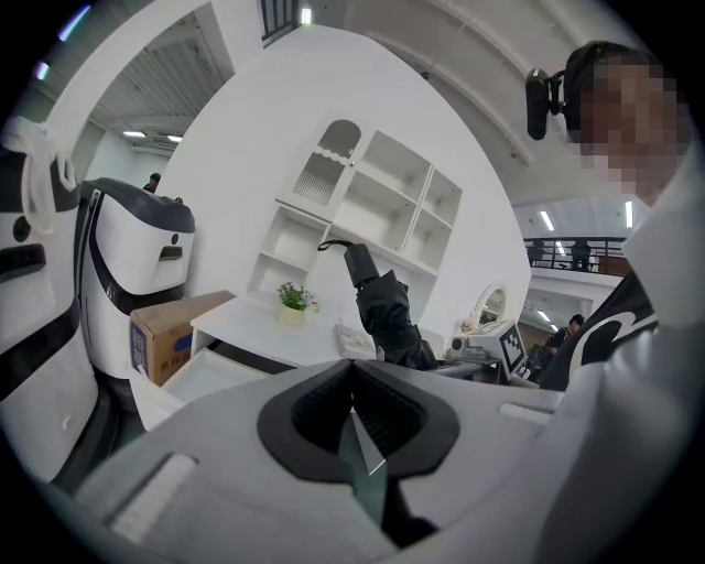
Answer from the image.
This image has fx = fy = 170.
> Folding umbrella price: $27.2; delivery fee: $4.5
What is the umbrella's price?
It is $27.2
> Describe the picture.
A fisheye view past a dark gripper shows a white desk and shelves with a potted plant, a folded black umbrella, white machines and a cardboard box, with a person wearing a head-mounted device at the right.
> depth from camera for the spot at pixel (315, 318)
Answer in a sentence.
The depth is 946 mm.
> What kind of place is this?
It is a large indoor space with white walls, furniture and robot-like machines.
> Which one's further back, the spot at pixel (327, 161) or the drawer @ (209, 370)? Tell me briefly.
The spot at pixel (327, 161), I'd say.
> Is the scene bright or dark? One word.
Bright
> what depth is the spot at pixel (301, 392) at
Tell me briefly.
Roughly 65 mm.
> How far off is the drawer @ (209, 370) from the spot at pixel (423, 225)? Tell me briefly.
Around 1433 mm.
